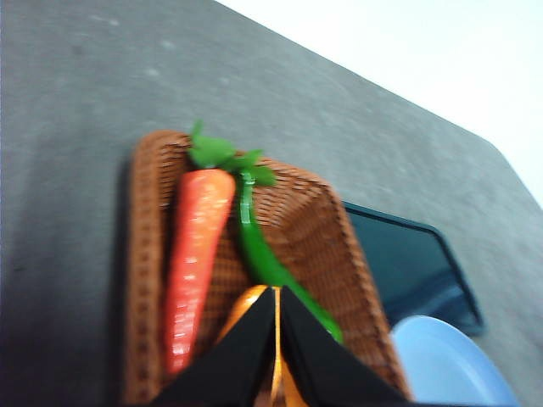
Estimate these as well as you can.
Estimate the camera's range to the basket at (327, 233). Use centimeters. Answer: The basket at (327, 233) sits about 36.3 cm away.
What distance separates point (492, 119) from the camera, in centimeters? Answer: Depth: 106.6 cm.
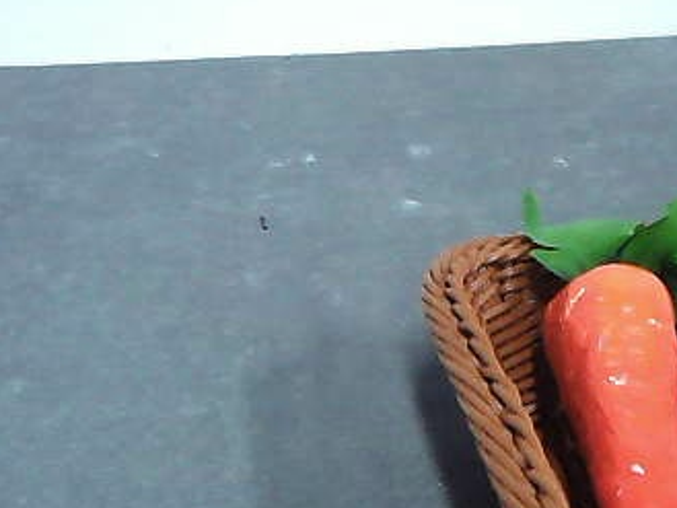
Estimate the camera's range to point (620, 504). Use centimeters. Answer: Point (620, 504) sits about 23.5 cm away.
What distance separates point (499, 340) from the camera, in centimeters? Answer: Depth: 31.0 cm.
